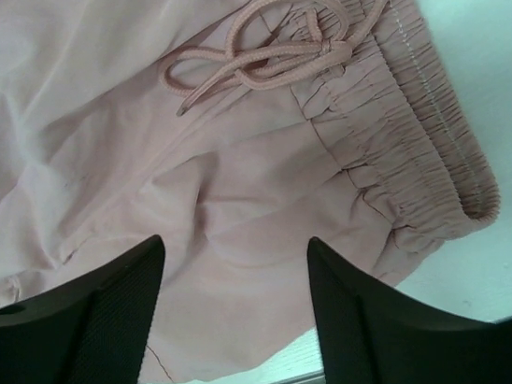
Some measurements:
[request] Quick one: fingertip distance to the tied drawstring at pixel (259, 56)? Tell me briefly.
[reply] The separation between the fingertips and the tied drawstring at pixel (259, 56) measures 91 millimetres.
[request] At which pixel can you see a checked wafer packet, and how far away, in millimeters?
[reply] I can't find the checked wafer packet in this picture.
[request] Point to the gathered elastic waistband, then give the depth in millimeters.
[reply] (419, 131), 181 millimetres
